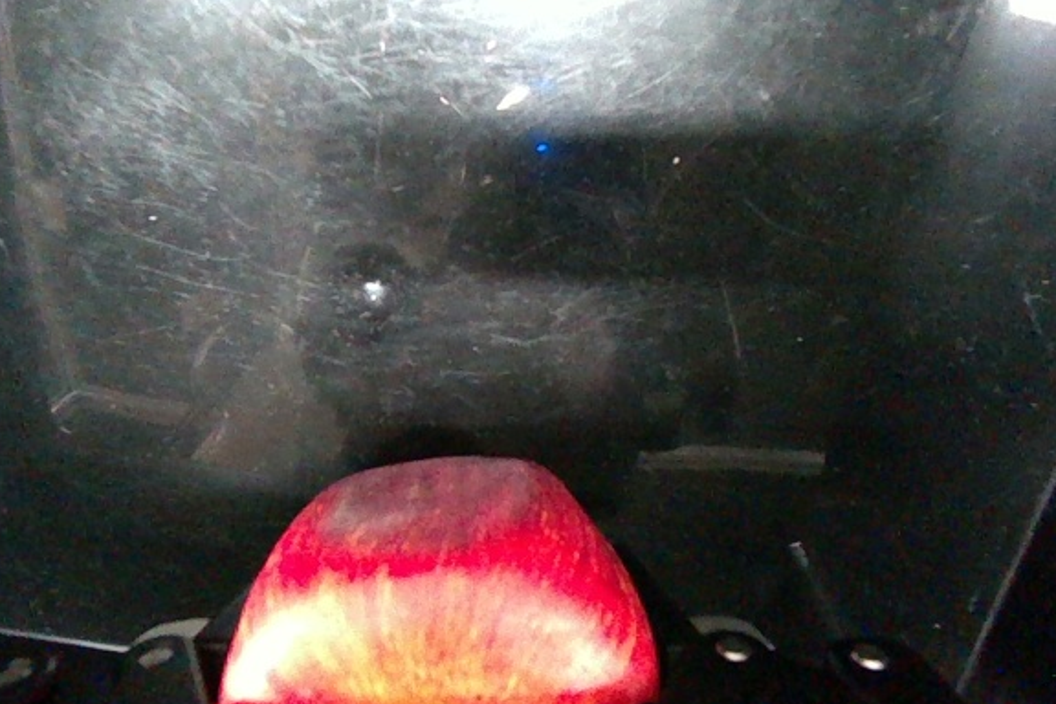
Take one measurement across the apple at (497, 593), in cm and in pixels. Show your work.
Actual span ≈ 5.6 cm
Edges: (250, 593), (635, 593)
Span in pixels = 635 - 250 = 385 px
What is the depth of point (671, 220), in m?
0.139
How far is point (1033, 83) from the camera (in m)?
0.125
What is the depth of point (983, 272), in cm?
13.7
